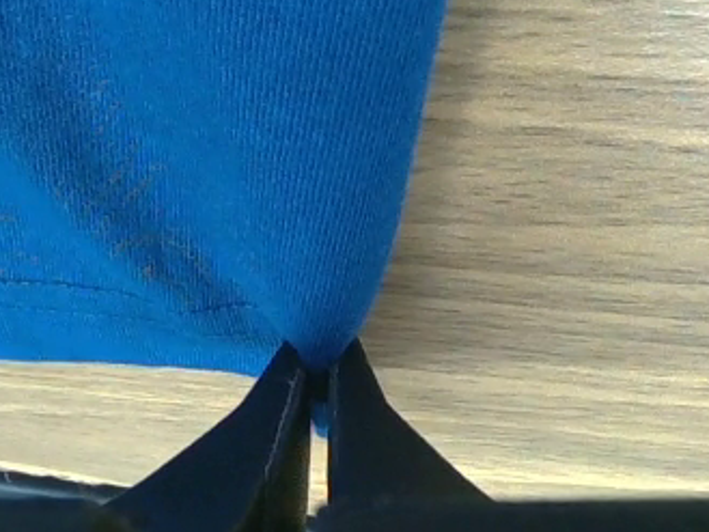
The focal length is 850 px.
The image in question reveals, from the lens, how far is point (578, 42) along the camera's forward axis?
98 millimetres

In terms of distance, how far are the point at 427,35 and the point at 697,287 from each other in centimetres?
5.8

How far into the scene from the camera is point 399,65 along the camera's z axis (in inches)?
3.94

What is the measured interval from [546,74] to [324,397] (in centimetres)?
5.0

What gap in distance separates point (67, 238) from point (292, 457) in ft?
0.204

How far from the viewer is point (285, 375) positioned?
12.3 cm

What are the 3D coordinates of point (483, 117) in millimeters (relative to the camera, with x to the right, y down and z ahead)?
(17, -19, 108)

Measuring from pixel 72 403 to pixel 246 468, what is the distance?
0.351 ft

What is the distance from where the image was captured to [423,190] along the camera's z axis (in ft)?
0.392

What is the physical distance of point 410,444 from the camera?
0.312 ft

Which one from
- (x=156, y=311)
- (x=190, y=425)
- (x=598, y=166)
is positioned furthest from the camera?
(x=190, y=425)

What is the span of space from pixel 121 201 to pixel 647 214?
0.249 ft

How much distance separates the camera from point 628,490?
0.558 feet

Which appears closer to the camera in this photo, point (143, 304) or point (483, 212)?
point (483, 212)

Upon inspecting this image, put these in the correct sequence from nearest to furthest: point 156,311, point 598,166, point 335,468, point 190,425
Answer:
1. point 335,468
2. point 598,166
3. point 156,311
4. point 190,425

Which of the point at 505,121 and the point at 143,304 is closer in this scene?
the point at 505,121

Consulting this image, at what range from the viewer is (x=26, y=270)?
0.471ft

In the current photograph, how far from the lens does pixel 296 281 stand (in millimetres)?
125

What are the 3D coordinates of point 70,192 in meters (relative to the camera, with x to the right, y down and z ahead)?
(-0.042, -0.011, 0.125)

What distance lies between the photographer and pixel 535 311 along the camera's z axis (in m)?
0.134

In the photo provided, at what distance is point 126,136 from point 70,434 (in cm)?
10.0

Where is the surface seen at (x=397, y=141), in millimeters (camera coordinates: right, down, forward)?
(5, -16, 108)

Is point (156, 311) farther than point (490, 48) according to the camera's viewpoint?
Yes
